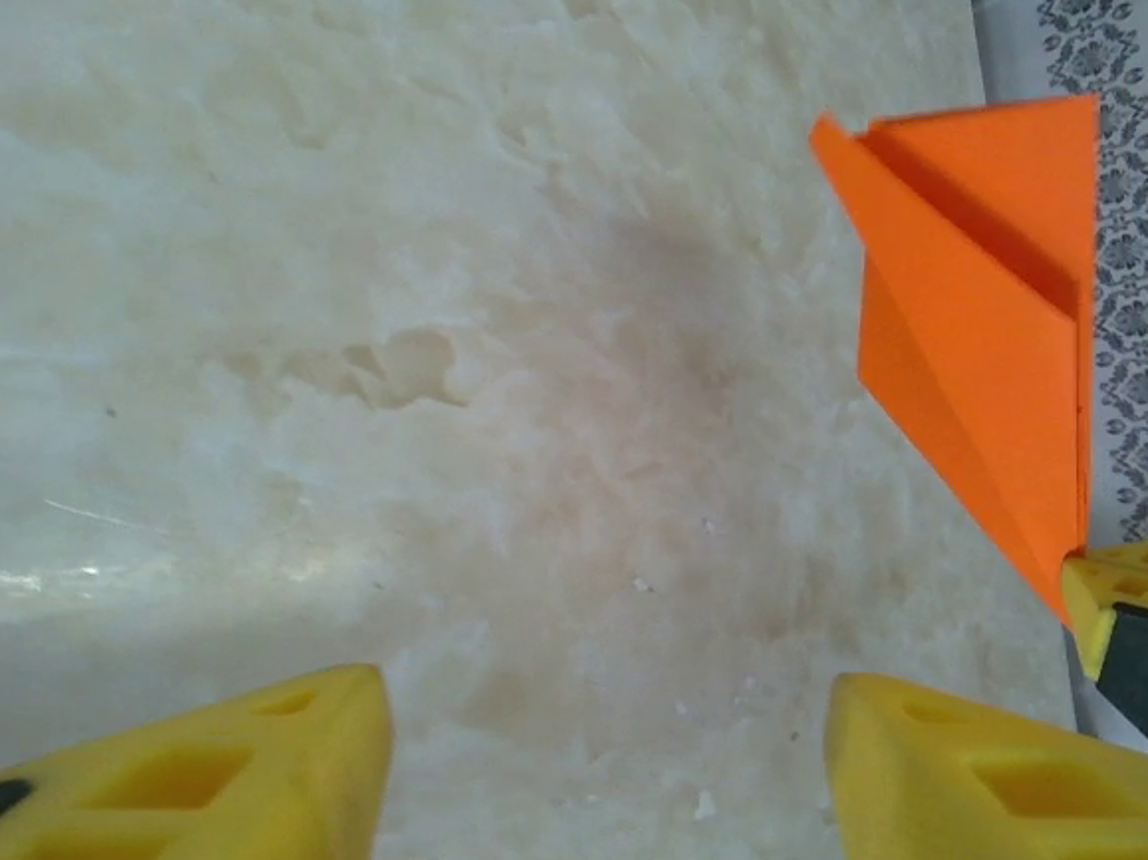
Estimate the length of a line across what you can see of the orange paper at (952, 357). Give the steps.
True size: about 8.0 cm
Edges: (861, 357), (1091, 357)
Size in the image = 1091 - 861 = 230 px
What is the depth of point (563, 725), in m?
0.28
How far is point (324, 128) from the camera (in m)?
0.25
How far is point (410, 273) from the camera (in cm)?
26.3
